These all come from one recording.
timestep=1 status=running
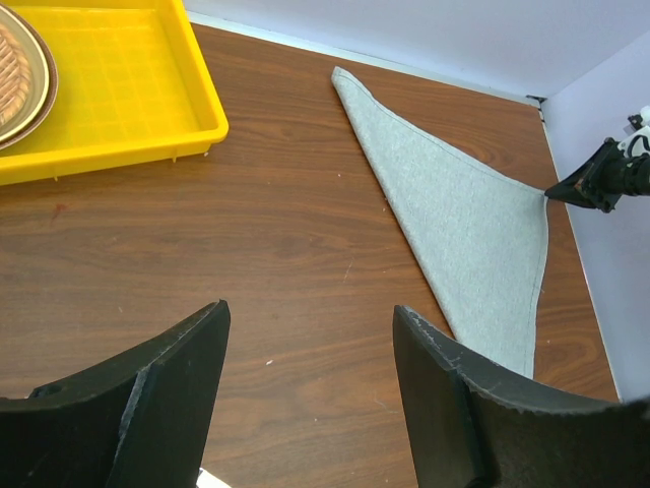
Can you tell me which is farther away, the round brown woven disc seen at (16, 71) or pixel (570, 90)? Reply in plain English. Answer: Farther: pixel (570, 90)
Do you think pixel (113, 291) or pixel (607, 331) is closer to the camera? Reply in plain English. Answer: Pretty sure it's pixel (113, 291).
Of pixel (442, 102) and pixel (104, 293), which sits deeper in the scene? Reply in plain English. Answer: Probably pixel (442, 102).
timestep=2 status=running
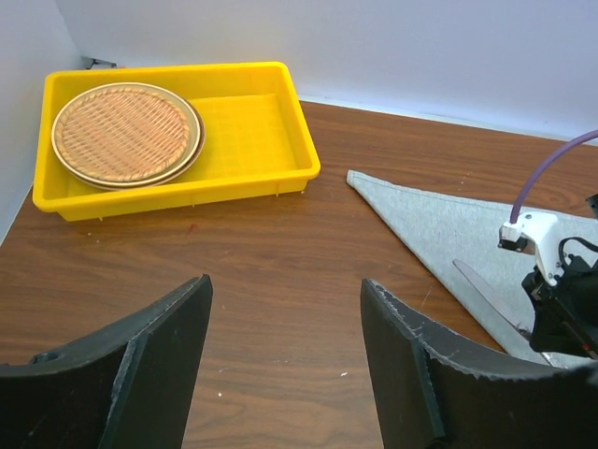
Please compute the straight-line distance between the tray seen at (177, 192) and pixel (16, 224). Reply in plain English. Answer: Somewhere around 224 millimetres.
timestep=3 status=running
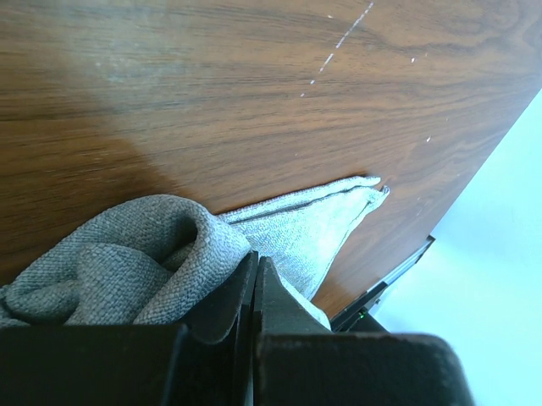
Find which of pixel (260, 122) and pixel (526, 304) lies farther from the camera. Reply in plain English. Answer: Pixel (526, 304), by depth.
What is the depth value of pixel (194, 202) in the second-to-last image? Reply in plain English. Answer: I'd estimate 523 millimetres.
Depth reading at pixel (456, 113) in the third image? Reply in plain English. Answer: Roughly 251 millimetres from the viewpoint.
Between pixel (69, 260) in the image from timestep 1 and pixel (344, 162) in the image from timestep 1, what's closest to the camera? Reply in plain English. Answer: Going with pixel (69, 260) in the image from timestep 1.
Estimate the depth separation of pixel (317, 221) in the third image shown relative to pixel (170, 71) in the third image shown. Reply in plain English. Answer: Around 105 millimetres deeper.
